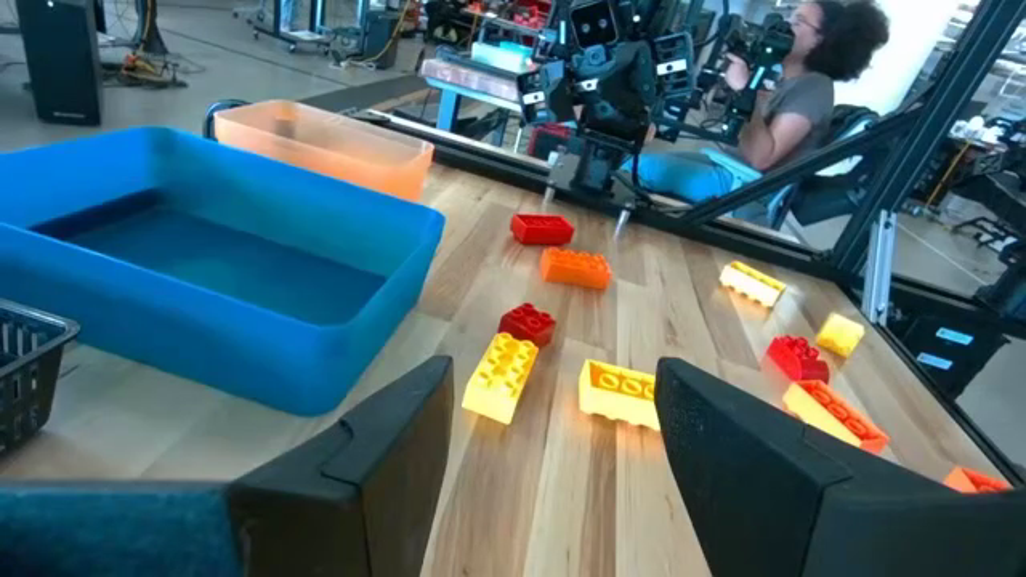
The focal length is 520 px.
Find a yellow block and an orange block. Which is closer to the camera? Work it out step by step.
Yellow block: pixel (497, 382), depth ≈ 31.5 cm
Orange block: pixel (571, 266), depth ≈ 49.5 cm
Comparison: 31.5 < 49.5
Closer: yellow block
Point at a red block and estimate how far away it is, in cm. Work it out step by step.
Pixel: (529, 322)
Endpoints: (504, 314), (552, 331)
Size in the image = √((552 − 504)² + (331 − 314)²) = 51 px
True size ≈ 3.8 cm
Distance = focal length × true size / size in the image = 520 × 3.8 / 51 = 38.7 cm
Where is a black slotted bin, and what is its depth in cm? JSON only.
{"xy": [37, 334], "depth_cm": 22.4}
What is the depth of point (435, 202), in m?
0.596
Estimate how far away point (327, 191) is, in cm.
41.6
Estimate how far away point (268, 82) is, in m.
3.348
